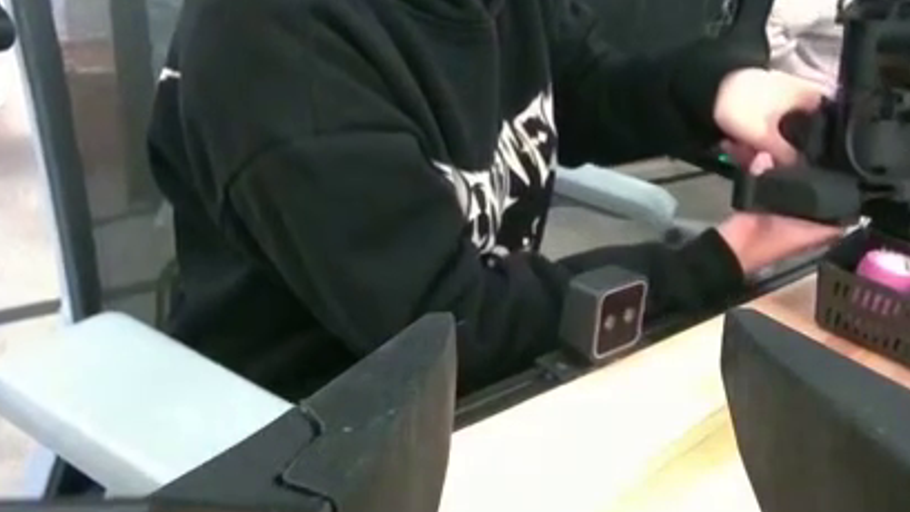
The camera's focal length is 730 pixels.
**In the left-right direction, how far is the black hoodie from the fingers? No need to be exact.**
left by 11 cm

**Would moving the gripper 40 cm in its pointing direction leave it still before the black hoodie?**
no

